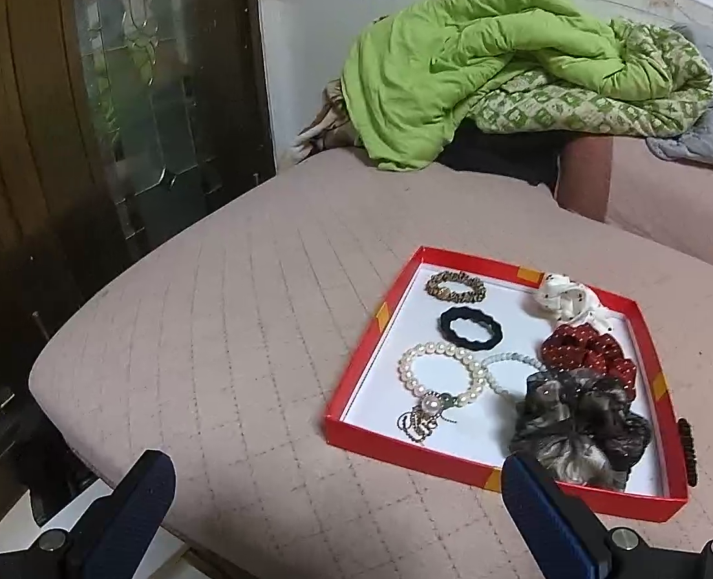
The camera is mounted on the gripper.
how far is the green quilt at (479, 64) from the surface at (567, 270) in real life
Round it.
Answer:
20 inches.
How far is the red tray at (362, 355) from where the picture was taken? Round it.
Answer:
12 inches.
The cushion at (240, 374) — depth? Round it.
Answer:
13 inches.
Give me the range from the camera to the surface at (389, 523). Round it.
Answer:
9 inches.
